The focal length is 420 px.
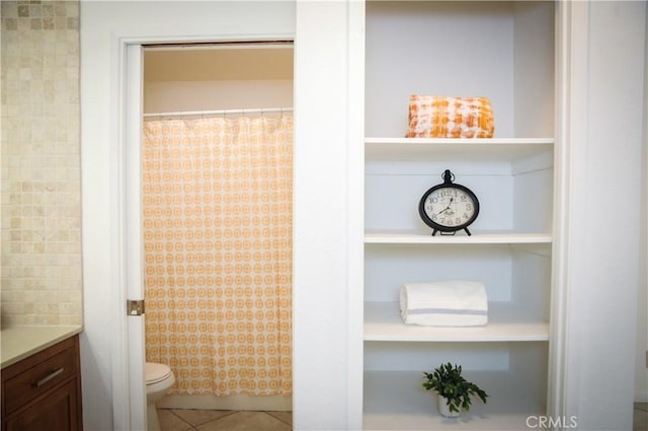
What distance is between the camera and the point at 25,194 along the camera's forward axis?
5.85ft

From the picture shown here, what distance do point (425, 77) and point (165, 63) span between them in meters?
2.11

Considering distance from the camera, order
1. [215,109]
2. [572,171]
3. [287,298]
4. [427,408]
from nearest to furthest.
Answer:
[572,171]
[427,408]
[287,298]
[215,109]

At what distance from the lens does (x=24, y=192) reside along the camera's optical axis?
5.85 feet

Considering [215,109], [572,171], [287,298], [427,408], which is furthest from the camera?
[215,109]

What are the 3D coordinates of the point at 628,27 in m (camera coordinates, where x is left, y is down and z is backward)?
(-1.01, -0.62, -1.38)

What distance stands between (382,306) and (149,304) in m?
1.78

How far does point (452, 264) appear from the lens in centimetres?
195

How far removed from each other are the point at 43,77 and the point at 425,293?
1.83 m

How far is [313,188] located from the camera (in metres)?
1.39

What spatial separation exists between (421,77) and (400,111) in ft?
0.62

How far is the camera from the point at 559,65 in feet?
4.66

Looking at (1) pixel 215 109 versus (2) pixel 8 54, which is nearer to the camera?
(2) pixel 8 54

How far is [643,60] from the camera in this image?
4.54 ft

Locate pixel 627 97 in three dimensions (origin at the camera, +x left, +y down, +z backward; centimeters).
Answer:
(-100, -39, -138)

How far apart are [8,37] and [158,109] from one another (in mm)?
1677

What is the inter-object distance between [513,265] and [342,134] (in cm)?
110

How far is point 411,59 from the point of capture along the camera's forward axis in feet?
6.46

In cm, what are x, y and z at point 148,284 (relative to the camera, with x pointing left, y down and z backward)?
(120, 47, -283)

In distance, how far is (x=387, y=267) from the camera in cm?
195

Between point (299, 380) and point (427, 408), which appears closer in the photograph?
point (299, 380)

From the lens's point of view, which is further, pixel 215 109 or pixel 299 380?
pixel 215 109

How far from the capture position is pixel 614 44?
138cm
